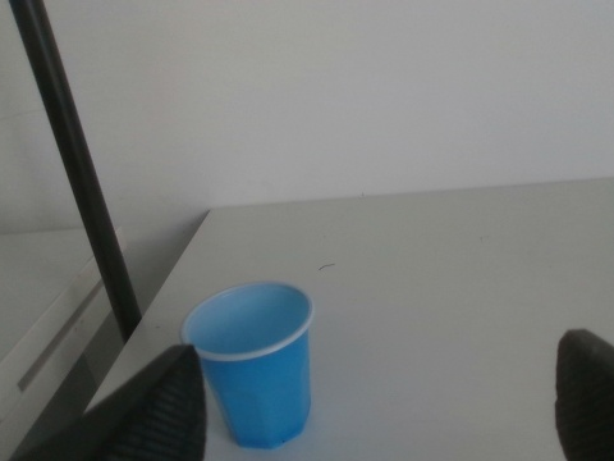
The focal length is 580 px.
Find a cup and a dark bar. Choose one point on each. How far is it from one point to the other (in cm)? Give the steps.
Cup: pixel (246, 325), depth ≈ 37.2 cm
Dark bar: pixel (109, 258), depth ≈ 48.2 cm
Difference across the image ≈ 14.1 cm
Depth difference = 48.2 - 37.2 = 11.0 cm
Straight-line distance = √(difference across the image² + depth difference²) = √(14.1² + 11.0²) = 17.9 cm
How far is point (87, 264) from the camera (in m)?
0.575
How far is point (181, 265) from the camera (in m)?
0.561
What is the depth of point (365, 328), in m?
0.437
